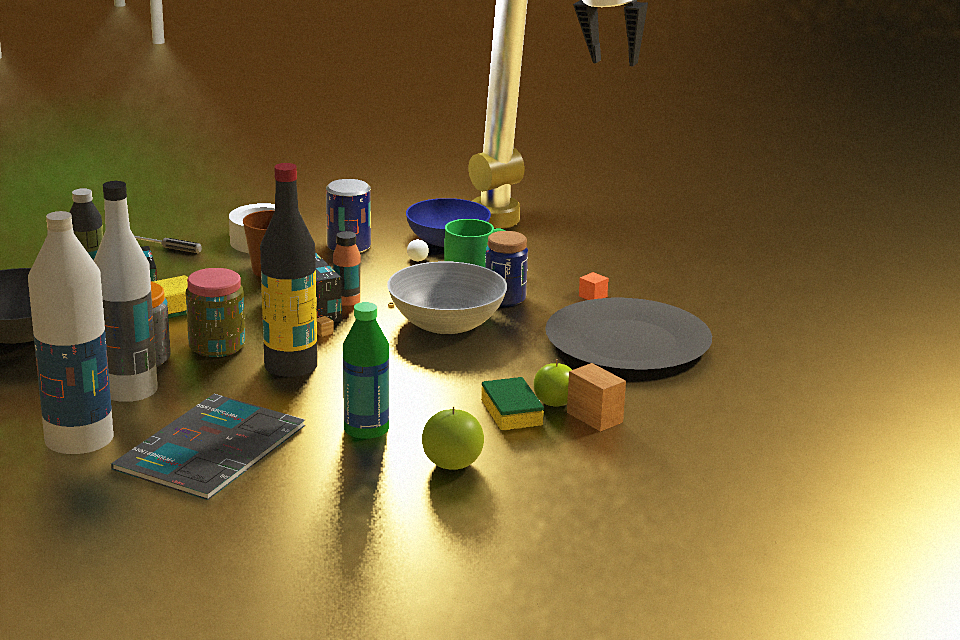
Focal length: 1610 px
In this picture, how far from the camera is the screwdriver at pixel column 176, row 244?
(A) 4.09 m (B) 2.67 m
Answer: (B) 2.67 m
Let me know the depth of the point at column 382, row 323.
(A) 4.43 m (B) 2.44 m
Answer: (B) 2.44 m
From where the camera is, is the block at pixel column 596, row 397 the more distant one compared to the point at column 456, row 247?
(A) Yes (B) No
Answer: (B) No
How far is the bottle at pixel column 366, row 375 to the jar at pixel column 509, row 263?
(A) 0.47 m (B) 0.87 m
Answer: (A) 0.47 m
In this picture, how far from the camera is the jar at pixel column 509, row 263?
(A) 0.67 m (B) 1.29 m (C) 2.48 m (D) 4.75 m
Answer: (C) 2.48 m
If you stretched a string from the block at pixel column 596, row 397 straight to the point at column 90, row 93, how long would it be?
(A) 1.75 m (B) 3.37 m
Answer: (A) 1.75 m
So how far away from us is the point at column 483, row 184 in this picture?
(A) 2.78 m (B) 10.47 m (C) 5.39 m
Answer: (A) 2.78 m
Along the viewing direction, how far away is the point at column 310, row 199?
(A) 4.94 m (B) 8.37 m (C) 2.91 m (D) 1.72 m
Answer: (C) 2.91 m
